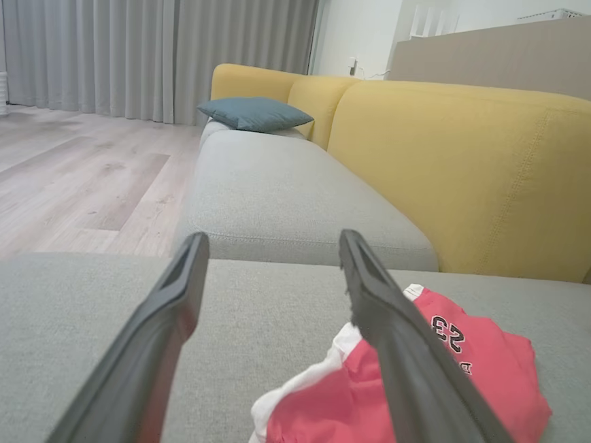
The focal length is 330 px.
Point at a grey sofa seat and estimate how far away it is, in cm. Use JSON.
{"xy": [273, 202], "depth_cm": 73.3}
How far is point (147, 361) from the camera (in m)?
0.07
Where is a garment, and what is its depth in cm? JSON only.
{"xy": [328, 406], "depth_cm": 20.7}
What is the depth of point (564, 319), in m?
0.43
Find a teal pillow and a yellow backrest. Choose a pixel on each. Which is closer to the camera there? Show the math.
Teal pillow: pixel (264, 115), depth ≈ 169.1 cm
Yellow backrest: pixel (503, 165), depth ≈ 62.7 cm
Comparison: 62.7 < 169.1
Closer to the camera: yellow backrest
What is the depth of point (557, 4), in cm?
111.8
